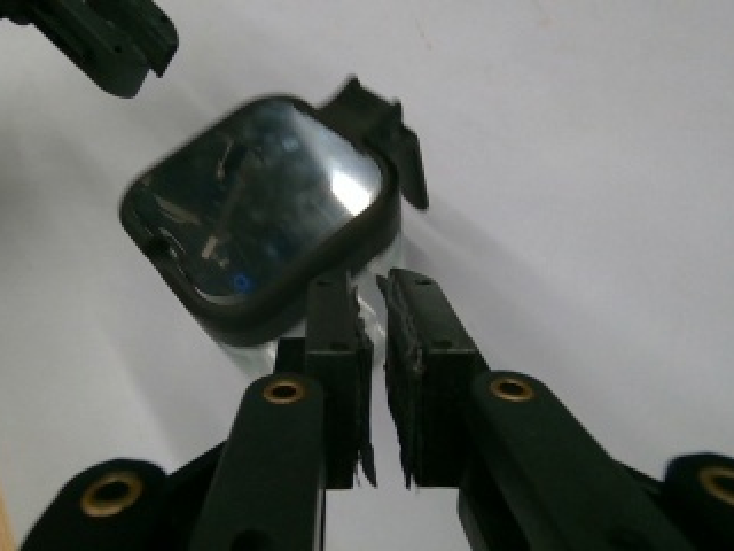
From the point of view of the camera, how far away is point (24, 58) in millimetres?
369

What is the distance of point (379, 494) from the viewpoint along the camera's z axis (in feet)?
0.593

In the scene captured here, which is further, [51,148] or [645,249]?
[51,148]

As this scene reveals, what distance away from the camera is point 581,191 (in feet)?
0.799

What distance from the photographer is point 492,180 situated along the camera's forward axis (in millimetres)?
253

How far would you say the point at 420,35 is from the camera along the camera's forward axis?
1.065ft

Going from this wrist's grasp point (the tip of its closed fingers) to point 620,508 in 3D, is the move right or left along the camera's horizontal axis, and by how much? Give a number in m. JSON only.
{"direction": "right", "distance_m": 0.026}

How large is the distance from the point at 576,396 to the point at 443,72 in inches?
7.95

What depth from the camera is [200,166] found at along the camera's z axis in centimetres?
15.7

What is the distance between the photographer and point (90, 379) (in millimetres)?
216

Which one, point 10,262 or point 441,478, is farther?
point 10,262

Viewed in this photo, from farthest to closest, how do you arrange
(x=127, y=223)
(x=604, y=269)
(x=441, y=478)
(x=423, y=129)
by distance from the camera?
(x=423, y=129) > (x=604, y=269) > (x=127, y=223) > (x=441, y=478)

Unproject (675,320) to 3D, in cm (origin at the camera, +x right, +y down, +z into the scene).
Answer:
(12.1, 1.8, 20.5)

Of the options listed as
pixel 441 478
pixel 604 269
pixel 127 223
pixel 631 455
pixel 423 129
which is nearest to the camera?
pixel 441 478

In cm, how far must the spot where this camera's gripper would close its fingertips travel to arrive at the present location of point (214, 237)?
5.6

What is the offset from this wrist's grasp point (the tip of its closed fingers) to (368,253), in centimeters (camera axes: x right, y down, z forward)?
(0.0, -1.3, 3.0)

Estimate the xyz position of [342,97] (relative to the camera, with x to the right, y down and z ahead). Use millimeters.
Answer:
(-8, -59, 164)

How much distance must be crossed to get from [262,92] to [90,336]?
0.180m

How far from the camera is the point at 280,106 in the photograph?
0.168 metres

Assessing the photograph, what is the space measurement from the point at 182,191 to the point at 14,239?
18.4cm

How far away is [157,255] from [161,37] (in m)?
0.112

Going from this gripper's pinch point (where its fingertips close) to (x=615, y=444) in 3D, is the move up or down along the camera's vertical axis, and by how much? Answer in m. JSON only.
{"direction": "down", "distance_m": 0.053}

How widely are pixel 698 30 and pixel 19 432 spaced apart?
40.7 cm

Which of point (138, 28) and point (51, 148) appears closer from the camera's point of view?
point (138, 28)

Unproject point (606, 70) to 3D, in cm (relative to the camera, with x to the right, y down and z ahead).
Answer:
(13.3, -11.4, 28.8)

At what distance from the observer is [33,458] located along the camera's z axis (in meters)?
0.198

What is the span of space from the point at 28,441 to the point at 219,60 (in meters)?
0.262
